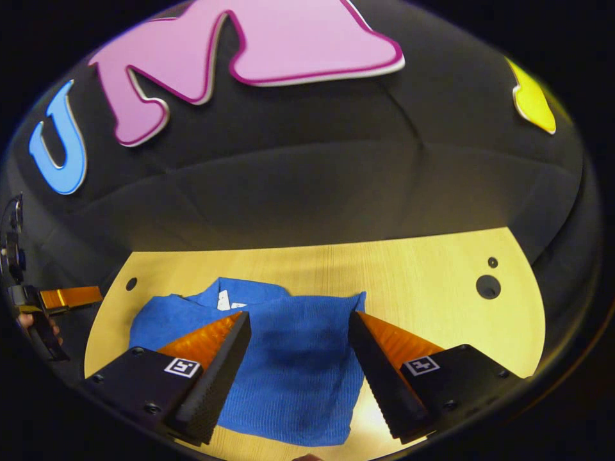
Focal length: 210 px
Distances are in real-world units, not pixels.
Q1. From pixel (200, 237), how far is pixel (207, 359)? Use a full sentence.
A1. From pixel (200, 237) to pixel (207, 359) it is 368mm.

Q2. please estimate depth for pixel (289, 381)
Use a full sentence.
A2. From the lens, pixel (289, 381) is about 197mm away.

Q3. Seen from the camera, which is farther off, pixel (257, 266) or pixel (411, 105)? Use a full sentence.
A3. Of pixel (257, 266) and pixel (411, 105), the camera is farther from pixel (257, 266).

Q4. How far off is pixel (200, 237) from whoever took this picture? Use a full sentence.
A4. From the viewpoint of this photo, pixel (200, 237) is 392mm away.

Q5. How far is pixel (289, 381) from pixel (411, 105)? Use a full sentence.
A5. Going straight from pixel (289, 381) to pixel (411, 105) covers 382mm.

